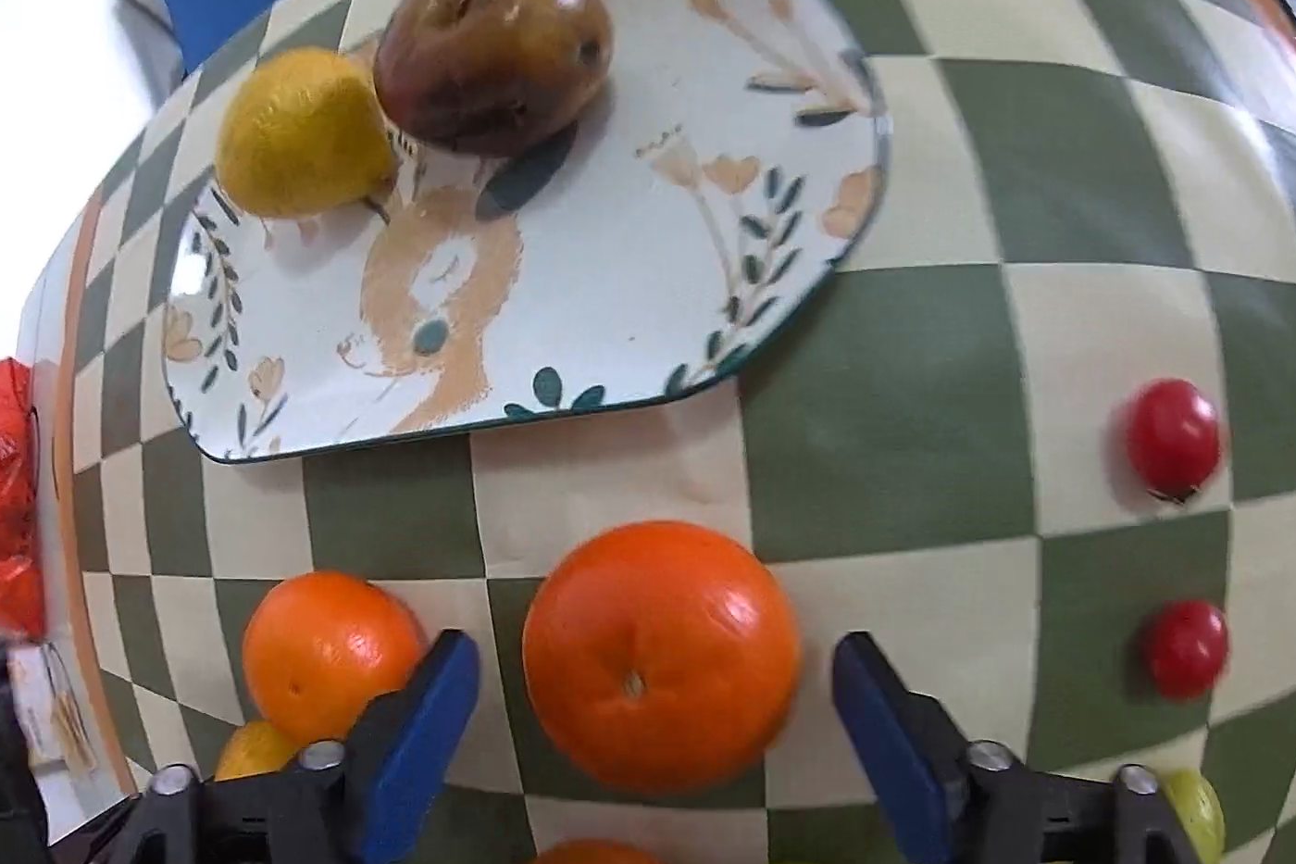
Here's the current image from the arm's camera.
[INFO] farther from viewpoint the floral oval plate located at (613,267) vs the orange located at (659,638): The floral oval plate
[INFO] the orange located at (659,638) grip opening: 58mm
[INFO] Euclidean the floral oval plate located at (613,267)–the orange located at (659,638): 96mm
